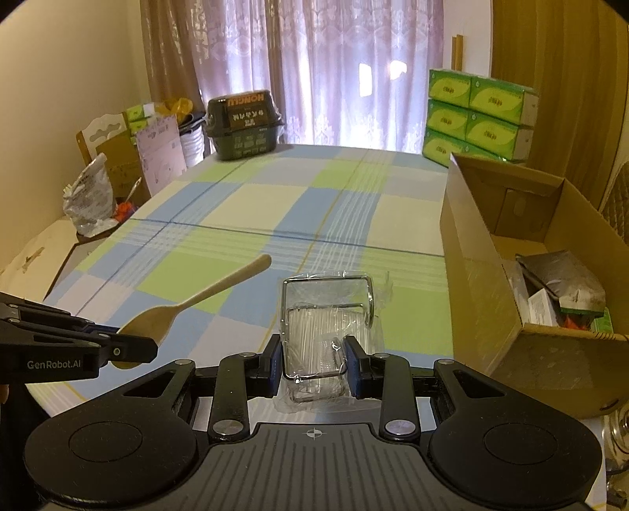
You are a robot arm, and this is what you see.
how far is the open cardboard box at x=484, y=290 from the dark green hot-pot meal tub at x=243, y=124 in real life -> The distance is about 68.3 centimeters.
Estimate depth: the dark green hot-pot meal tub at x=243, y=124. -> 67.0 centimeters from the camera.
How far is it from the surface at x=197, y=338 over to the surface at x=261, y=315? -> About 7.9 centimeters.
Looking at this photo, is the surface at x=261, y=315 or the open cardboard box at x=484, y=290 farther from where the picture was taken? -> The surface at x=261, y=315 sits farther back.
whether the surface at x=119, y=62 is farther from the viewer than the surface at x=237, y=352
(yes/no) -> yes
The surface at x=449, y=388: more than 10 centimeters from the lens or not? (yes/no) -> no
